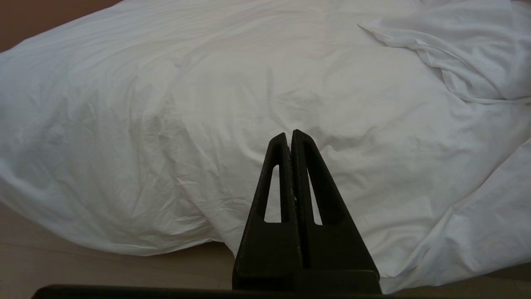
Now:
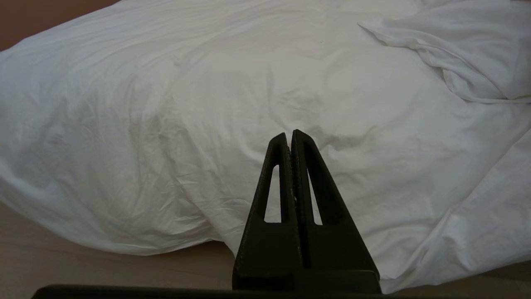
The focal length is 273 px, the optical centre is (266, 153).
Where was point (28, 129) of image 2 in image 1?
[28, 130]
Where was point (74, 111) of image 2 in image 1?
[74, 112]
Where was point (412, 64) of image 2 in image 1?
[411, 64]
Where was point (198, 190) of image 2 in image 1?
[198, 190]
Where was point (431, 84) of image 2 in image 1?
[430, 85]
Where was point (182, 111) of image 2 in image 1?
[182, 111]
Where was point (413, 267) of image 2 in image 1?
[413, 266]
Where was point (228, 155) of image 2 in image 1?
[228, 155]
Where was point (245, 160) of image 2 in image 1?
[245, 161]
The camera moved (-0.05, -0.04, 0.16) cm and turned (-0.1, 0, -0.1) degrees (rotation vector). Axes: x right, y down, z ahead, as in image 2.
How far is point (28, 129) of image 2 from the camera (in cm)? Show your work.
In image 1: (28, 130)
Lens distortion: small
Without the rotation = (28, 130) rotated by (0.1, 0, 0.1) degrees = (28, 129)
Disparity in x = 28 − 28 = 0 px, too small to triangulate
Depth ≈ 57.5 cm
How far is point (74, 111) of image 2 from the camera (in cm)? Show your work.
In image 1: (74, 112)
Lens distortion: small
Without the rotation = (74, 112) rotated by (0.1, 0, 0.1) degrees = (74, 111)
Disparity in x = 74 − 74 = 0 px, too small to triangulate
Depth ≈ 55.2 cm
